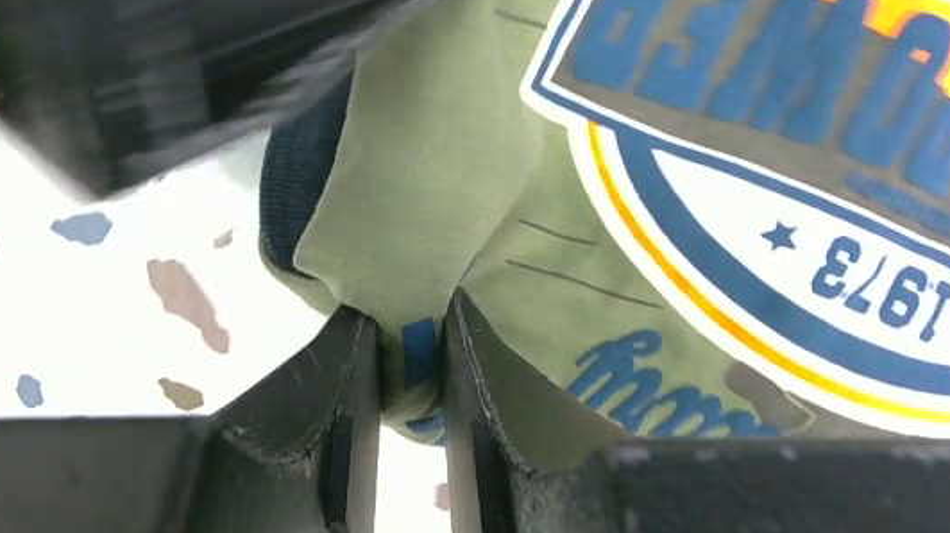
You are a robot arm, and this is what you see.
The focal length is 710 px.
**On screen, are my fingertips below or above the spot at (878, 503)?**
above

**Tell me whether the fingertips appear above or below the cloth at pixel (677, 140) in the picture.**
below

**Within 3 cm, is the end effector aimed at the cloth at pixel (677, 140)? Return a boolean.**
false

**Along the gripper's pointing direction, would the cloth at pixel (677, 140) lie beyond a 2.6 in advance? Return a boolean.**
false

